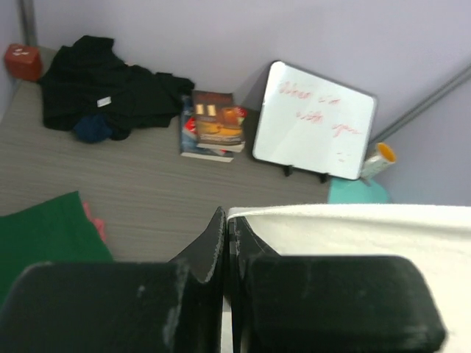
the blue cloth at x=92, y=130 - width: 7 cm
